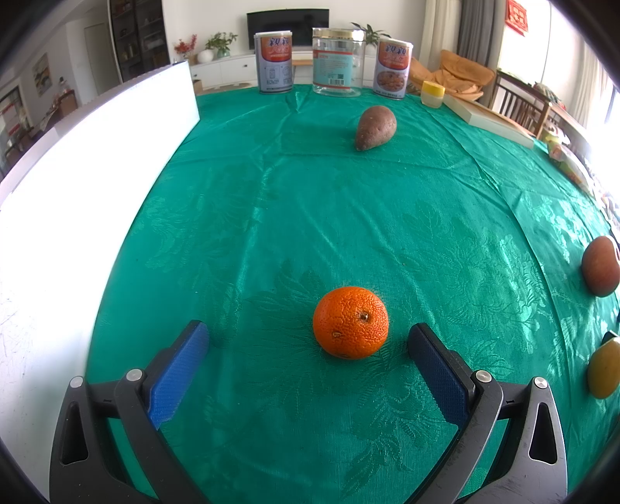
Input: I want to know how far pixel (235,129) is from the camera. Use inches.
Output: 10 in from the camera.
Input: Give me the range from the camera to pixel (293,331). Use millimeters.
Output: About 112 mm.
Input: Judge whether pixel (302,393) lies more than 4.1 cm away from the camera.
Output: yes
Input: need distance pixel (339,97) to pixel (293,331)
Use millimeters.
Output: The distance is about 371 mm.
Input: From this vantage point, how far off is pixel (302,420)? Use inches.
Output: 3 in from the camera.
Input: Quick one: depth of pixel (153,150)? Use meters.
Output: It's about 0.18 m away.
